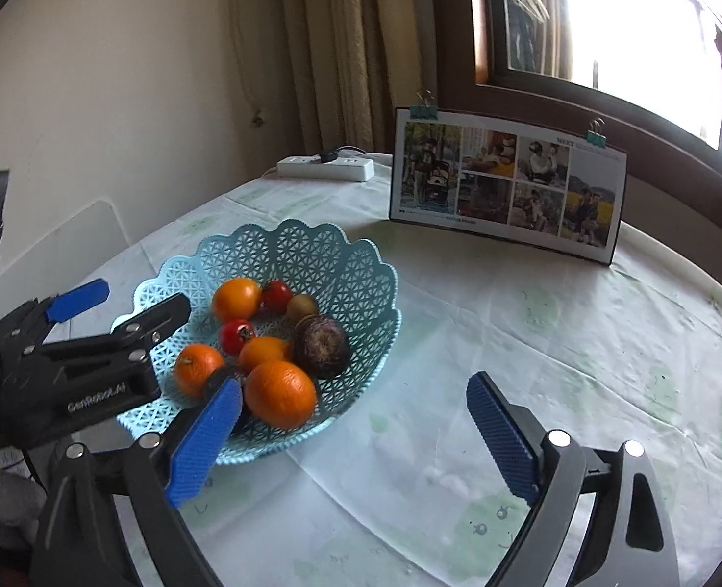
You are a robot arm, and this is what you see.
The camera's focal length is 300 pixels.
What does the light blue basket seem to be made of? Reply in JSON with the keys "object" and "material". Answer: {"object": "light blue basket", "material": "plastic"}
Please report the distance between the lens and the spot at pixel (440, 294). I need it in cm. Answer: 26.2 cm
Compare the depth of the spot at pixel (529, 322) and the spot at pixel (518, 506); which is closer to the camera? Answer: the spot at pixel (518, 506)
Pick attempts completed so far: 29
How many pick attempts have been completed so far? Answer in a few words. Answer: 29 pick attempts
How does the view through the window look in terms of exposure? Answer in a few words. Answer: Very bright and overexposed
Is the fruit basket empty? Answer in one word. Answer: No
